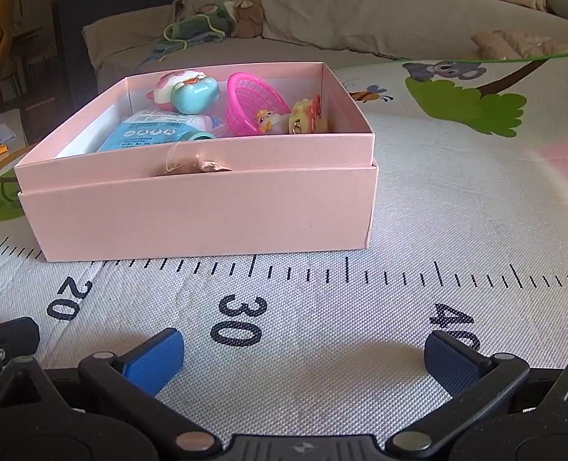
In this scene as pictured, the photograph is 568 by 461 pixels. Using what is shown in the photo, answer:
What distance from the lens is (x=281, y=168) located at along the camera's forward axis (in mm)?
171

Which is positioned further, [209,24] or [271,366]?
[209,24]

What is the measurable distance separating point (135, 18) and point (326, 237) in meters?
2.16

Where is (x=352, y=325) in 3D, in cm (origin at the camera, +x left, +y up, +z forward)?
(-3.1, -4.3, 16.1)

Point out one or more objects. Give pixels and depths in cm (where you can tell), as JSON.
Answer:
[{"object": "pink cardboard box", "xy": [200, 209], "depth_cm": 18.2}, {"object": "grey sofa", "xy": [373, 17], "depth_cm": 110.1}, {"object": "blue tissue pack", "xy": [146, 135], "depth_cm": 24.3}, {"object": "magenta toy basket", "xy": [252, 103]}, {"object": "pink-and-white owl toy", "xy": [164, 90], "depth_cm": 27.8}]

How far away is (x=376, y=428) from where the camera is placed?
0.12 m

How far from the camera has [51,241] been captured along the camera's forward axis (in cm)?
18.9

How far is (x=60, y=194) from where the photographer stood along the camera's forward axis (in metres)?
0.17

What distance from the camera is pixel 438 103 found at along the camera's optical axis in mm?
494

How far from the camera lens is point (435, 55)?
3.214 ft

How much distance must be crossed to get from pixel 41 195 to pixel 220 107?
0.16 m

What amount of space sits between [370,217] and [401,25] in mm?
1125

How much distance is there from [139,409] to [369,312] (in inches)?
4.91

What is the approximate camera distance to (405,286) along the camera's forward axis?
18.0 cm

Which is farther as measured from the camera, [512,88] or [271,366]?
[512,88]

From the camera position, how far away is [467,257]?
0.642 feet

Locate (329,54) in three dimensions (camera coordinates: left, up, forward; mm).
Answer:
(-149, 606, 1155)

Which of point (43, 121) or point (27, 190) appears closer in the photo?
point (27, 190)
